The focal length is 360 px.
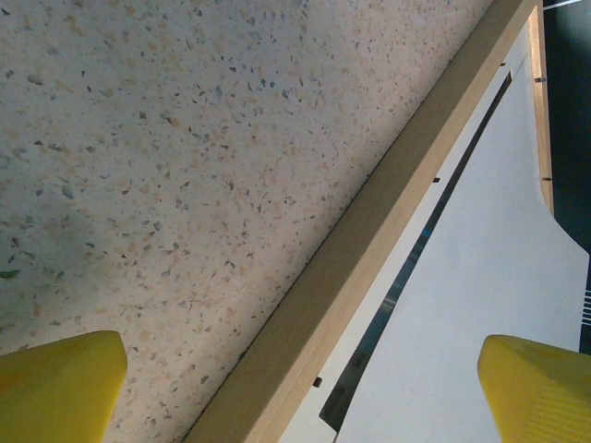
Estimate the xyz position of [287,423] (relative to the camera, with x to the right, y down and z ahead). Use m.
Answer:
(-0.003, 0.080, 0.141)

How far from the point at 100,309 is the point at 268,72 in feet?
0.350

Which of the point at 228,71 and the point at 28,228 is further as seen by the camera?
the point at 228,71

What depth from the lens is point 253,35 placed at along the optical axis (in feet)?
0.452

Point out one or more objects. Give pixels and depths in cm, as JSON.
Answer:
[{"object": "wooden rail", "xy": [369, 240], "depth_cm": 17.0}]

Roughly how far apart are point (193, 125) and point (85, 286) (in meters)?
0.063

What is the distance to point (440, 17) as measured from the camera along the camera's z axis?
9.31 inches

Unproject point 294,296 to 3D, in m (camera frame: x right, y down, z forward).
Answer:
(-0.001, 0.035, 0.165)

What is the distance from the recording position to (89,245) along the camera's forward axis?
0.351ft

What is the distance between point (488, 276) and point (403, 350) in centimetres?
15.0

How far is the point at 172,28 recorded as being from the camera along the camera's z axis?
0.116 metres

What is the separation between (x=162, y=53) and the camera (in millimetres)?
115

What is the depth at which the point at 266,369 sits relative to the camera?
144mm

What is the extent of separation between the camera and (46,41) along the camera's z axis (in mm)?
94

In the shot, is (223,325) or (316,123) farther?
(316,123)

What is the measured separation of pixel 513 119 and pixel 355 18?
22.7cm

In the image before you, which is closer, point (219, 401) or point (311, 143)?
point (219, 401)

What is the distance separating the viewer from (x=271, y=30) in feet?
0.470
